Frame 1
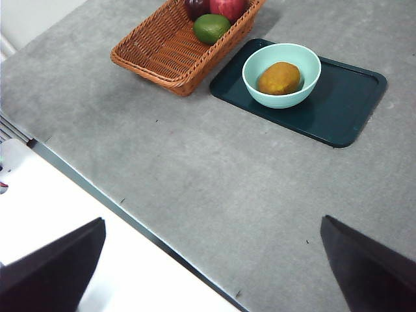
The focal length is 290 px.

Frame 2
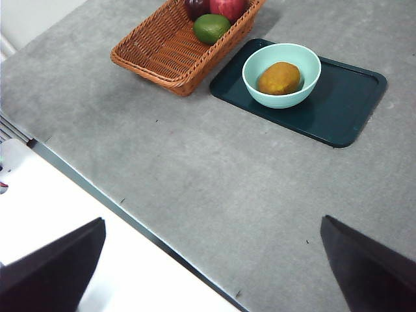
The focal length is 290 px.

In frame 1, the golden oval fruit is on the right.
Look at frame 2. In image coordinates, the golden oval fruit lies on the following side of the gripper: right.
